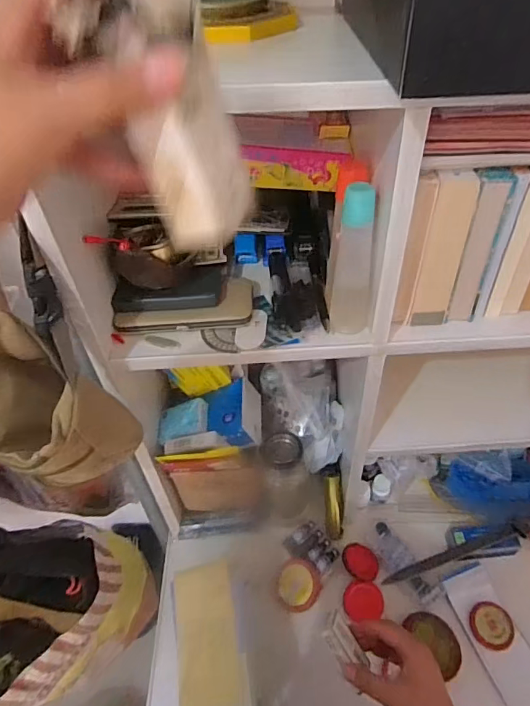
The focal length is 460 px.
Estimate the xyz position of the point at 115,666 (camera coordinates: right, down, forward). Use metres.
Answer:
(-0.376, 0.792, 1.244)

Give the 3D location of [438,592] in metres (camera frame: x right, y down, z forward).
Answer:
(0.272, 0.373, 0.726)

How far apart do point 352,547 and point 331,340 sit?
439mm

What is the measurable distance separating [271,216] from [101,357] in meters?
0.265

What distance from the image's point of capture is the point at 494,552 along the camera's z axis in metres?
0.749

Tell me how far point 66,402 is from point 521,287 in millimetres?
489

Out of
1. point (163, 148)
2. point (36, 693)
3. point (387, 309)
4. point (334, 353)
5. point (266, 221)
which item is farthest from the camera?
point (36, 693)

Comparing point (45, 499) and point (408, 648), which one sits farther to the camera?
point (45, 499)

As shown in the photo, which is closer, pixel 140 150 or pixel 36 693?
pixel 140 150

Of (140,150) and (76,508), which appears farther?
(76,508)

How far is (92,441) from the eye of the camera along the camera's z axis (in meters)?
0.494

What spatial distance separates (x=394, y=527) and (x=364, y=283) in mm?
512

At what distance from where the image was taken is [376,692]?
0.463 metres

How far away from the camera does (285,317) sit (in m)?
0.520

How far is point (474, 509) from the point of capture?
0.811 meters

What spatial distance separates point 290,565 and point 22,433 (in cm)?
47.1

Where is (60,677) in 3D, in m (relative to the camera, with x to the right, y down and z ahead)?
(-0.280, 0.445, 0.681)

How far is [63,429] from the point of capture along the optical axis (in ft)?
1.495

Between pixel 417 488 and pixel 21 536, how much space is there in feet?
2.144

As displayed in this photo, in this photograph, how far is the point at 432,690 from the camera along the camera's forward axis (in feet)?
1.507

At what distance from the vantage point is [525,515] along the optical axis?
0.772 metres

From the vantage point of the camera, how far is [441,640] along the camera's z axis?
67.0cm

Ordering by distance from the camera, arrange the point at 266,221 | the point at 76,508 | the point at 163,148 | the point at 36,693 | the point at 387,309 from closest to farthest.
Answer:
the point at 163,148 → the point at 387,309 → the point at 266,221 → the point at 36,693 → the point at 76,508
